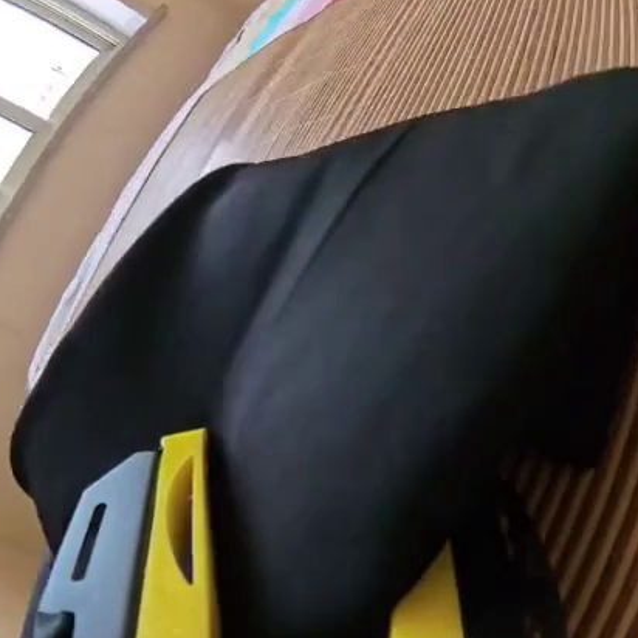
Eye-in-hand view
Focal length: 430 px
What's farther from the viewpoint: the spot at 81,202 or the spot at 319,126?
spot at 81,202

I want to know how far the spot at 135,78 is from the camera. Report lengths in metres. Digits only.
1.35

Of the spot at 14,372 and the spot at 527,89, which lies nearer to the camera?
spot at 527,89

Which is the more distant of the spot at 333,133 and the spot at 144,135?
spot at 144,135

